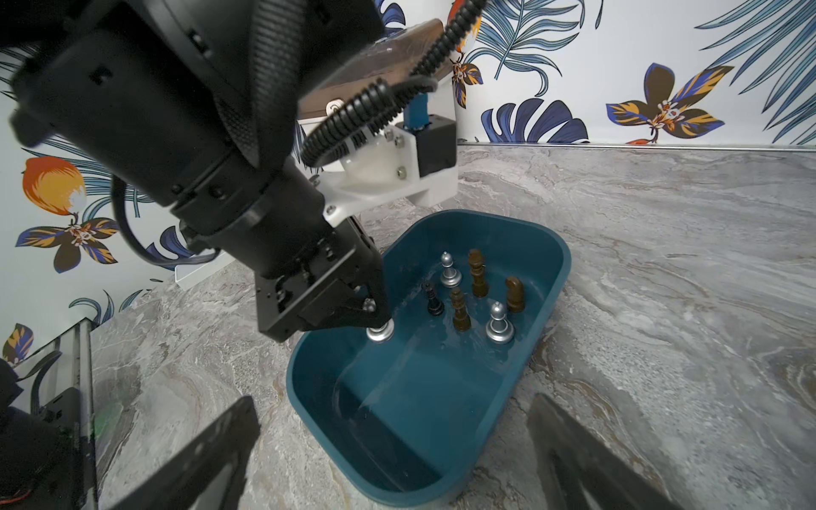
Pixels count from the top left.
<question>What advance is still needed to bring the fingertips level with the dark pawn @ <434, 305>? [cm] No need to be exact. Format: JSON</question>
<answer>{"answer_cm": 19}</answer>
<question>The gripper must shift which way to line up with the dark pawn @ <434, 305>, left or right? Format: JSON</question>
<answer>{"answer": "right"}</answer>
